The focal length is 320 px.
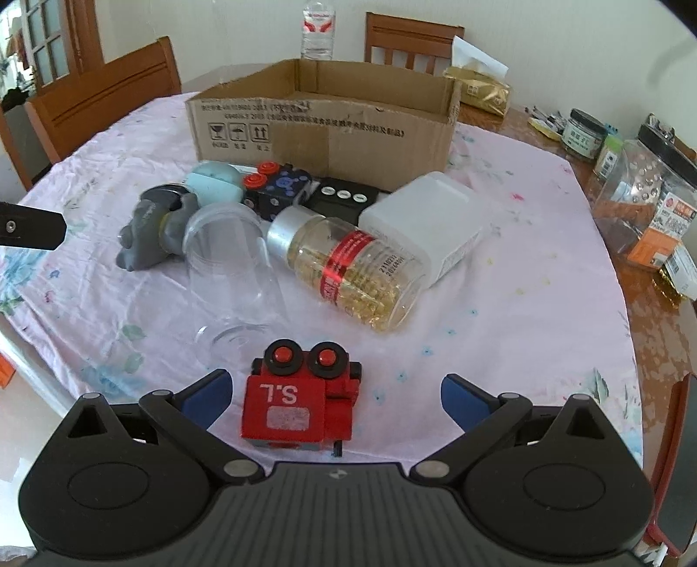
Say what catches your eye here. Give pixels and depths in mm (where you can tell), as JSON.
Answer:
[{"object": "red toy block", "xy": [301, 404], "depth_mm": 133}, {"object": "pink cloth", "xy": [501, 305], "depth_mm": 200}, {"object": "pill bottle", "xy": [349, 266], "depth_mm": 163}, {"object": "clear plastic cup", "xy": [233, 266]}, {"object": "cardboard box", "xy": [323, 127], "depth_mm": 235}]

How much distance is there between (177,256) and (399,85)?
37.6cm

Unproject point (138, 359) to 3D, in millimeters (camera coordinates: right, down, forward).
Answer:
(-121, 37, 168)

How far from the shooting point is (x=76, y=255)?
0.221 m

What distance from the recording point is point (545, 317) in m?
0.195

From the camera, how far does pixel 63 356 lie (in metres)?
0.160

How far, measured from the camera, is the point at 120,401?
149 mm

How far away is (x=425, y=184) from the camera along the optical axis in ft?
0.718

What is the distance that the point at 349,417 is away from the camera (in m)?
0.138

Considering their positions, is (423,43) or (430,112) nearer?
(430,112)

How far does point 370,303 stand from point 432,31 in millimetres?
1277

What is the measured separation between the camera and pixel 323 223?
0.591 ft

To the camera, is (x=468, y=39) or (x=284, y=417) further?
(x=468, y=39)

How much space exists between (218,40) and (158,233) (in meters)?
1.566

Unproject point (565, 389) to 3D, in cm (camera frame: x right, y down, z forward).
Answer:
(14.3, 5.7, 16.1)

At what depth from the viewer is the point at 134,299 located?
0.194m

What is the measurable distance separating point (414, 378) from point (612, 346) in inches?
6.65

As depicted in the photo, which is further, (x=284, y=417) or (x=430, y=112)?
(x=430, y=112)
